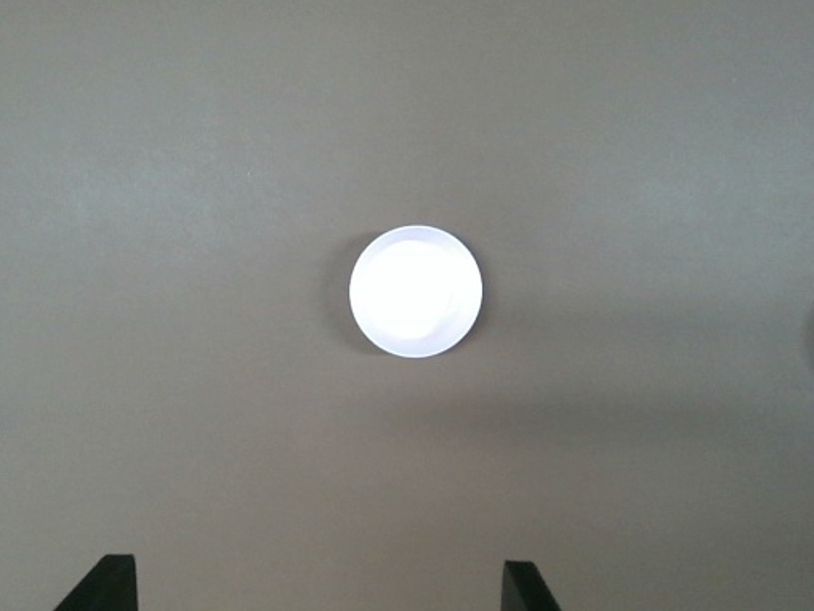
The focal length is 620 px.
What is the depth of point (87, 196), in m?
0.590
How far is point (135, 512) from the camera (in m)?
0.641
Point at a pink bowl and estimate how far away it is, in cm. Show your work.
Position in the image: (415, 291)
Edge pixels: (350, 291), (483, 291)
Apparent size = 483 - 350 = 133 px
Actual size: about 12.5 cm
Depth = focal length * actual size / apparent size = 620 * 12.5 / 133 = 58.3 cm
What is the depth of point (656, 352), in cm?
61.0
